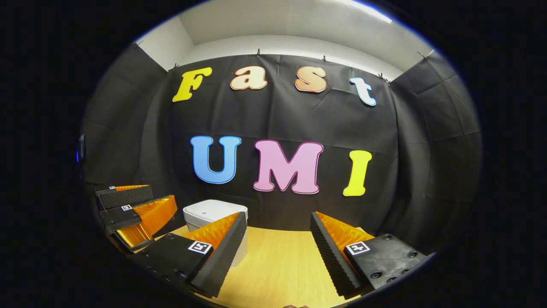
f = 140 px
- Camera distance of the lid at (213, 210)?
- Roughly 45.9cm from the viewpoint.
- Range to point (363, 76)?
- Approximately 70.2cm.
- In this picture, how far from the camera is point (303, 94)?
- Roughly 73.0cm from the viewpoint.
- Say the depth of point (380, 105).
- Looks like 69.8cm.
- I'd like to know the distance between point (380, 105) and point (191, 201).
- Somewhere around 158.5cm.
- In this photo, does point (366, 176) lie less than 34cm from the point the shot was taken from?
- Nope
